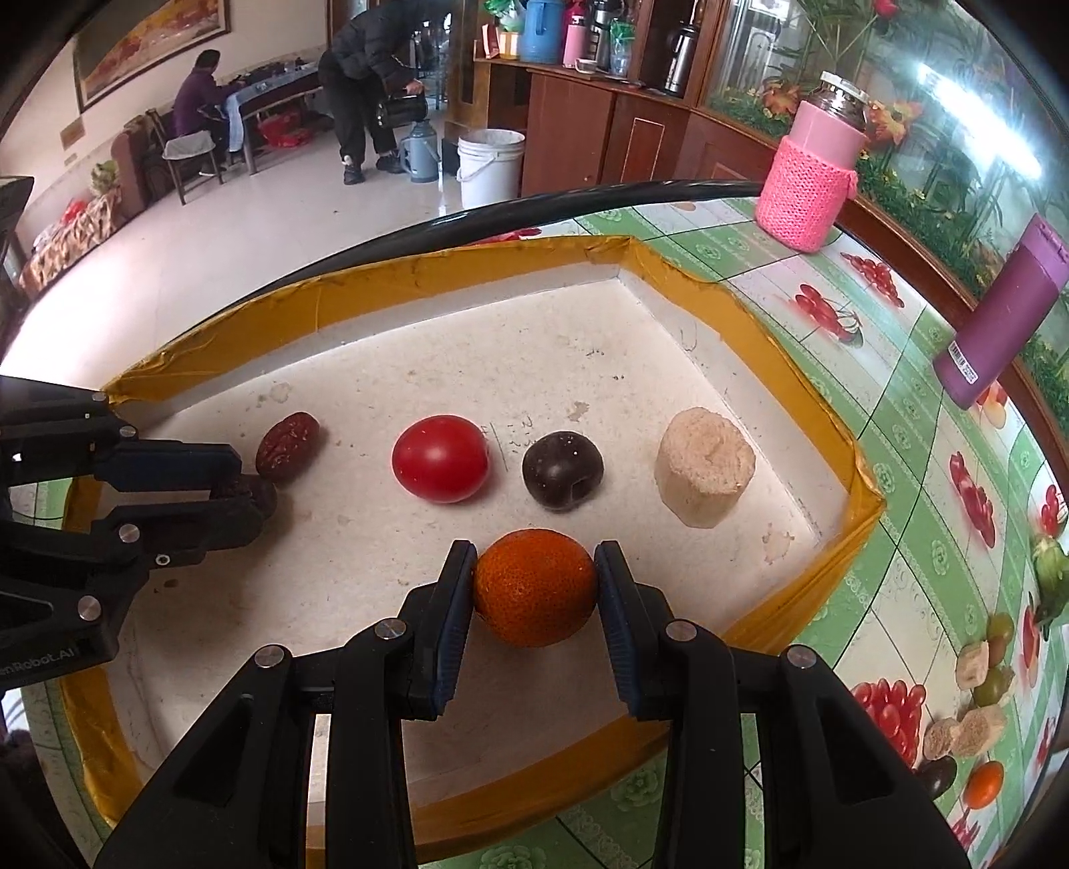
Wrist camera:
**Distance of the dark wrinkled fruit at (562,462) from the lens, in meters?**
0.134 m

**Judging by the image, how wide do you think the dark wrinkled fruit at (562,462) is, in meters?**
0.027 m

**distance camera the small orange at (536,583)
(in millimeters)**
101 mm

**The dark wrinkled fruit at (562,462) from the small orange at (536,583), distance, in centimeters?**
4.5 cm

